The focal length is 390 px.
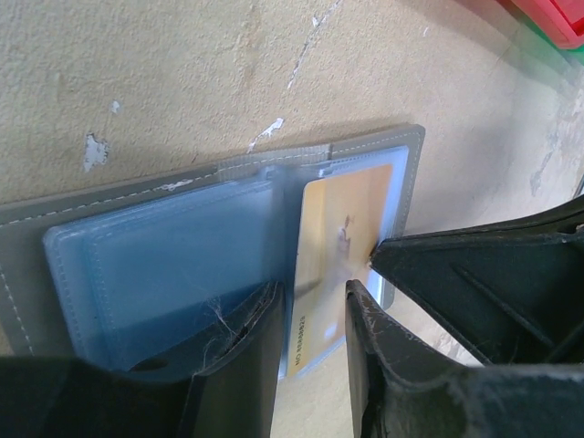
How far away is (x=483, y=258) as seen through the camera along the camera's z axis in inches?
5.95

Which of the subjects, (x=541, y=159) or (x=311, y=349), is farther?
(x=541, y=159)

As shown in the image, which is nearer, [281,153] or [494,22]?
[281,153]

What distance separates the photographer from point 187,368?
0.071 metres

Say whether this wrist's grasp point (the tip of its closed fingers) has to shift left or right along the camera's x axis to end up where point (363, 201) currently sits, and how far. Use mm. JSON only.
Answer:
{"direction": "right", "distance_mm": 21}

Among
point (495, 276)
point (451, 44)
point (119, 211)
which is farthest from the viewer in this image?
point (451, 44)

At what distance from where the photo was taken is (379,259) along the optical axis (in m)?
0.172

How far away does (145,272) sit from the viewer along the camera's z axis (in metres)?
0.111

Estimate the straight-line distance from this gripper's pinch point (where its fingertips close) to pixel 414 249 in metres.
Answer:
0.049

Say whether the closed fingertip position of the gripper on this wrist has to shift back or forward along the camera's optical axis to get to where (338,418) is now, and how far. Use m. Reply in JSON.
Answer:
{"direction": "forward", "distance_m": 0.081}

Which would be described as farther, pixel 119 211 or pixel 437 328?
pixel 437 328

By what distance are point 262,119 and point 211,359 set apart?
7.8cm

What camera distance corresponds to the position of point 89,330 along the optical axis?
10.5 centimetres

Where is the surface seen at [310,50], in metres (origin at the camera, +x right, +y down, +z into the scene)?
(0.006, -0.056, 0.130)

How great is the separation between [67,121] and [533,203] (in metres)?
0.362

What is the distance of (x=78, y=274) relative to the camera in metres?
0.099

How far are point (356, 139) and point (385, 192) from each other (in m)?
0.027

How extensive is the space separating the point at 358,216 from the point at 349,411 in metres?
0.142

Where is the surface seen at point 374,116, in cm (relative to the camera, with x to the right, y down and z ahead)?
(3.5, -4.3, 16.1)

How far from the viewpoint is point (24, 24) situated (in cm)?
8.5

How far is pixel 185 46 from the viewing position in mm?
106

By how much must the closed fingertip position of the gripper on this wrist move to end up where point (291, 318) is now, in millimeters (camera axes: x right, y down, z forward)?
(-8, 12, 4)

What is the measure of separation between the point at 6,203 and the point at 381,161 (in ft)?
0.396

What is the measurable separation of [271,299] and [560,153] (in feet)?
1.131

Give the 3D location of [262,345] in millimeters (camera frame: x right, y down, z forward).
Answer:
(-8, 33, 104)

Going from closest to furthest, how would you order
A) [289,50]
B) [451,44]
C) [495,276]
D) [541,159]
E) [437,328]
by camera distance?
[289,50]
[495,276]
[451,44]
[437,328]
[541,159]

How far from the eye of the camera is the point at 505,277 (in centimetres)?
14.8
